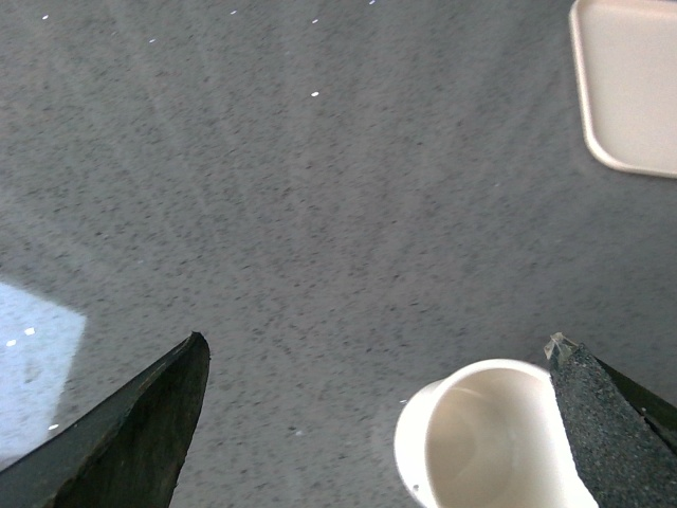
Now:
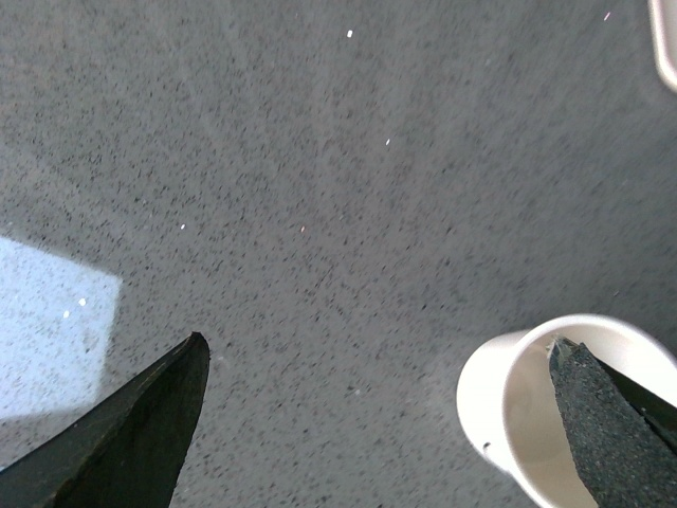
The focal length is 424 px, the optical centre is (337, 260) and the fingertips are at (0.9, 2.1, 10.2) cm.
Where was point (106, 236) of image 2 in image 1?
[63, 267]
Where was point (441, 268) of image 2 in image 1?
[387, 313]
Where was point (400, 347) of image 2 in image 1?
[343, 389]
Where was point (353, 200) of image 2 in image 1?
[307, 245]
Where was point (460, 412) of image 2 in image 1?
[397, 456]
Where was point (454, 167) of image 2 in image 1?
[403, 219]
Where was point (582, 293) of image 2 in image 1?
[518, 343]
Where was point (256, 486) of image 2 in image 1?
out of view
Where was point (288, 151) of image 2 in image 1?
[249, 196]
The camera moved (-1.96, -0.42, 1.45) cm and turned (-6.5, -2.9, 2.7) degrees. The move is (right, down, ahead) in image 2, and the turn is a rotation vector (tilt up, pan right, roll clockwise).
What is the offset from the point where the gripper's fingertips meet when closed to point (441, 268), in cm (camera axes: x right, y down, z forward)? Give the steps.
Match in image 1: (387, 313)
Lens distortion: small
With the camera's turn undone = (387, 313) rotated by (6.5, 2.9, -2.7) degrees = (410, 262)
Parallax in x = 410 - 441 = -31 px
Pixels from centre = 410 - 337 = 73 px
Depth = (focal length * move right - pixels from centre * move ahead) / parallax = (424 * (-1.96) - 73 * 1.45) / (-31) = (-831.04 - 105.85) / (-31) = -936.89 / (-31) = 30.2 cm
Right of the camera = (x - centre x) * depth / focal length = (441 - 337) * 30.2 / 424 = 7.4 cm
Down from the camera = (y - centre y) * depth / focal length = (268 - 260) * 30.2 / 424 = 0.6 cm
Offset = (right, down, depth) - fingertips = (7.4, 0.6, 30.2) - (0.9, 2.1, 10.2) = (6.5, -1.5, 20.0) cm
Would closing now pinch that exact spot? no
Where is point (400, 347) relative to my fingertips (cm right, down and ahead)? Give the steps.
Match in image 1: (343, 389)
Lens distortion: small
With the camera's turn undone = (343, 389) rotated by (6.5, 2.9, -2.7) degrees = (369, 337)
Parallax in x = 369 - 400 = -31 px
Pixels from centre = 369 - 337 = 32 px
Depth = (focal length * move right - pixels from centre * move ahead) / parallax = (424 * (-1.96) - 32 * 1.45) / (-31) = (-831.04 - 46.4) / (-31) = -877.44 / (-31) = 28.3 cm
Right of the camera = (x - centre x) * depth / focal length = (400 - 337) * 28.3 / 424 = 4.2 cm
Down from the camera = (y - centre y) * depth / focal length = (347 - 260) * 28.3 / 424 = 5.8 cm
Offset = (right, down, depth) - fingertips = (4.2, 5.8, 28.3) - (0.9, 2.1, 10.2) = (3.3, 3.7, 18.1) cm
Would closing now pinch that exact spot? no
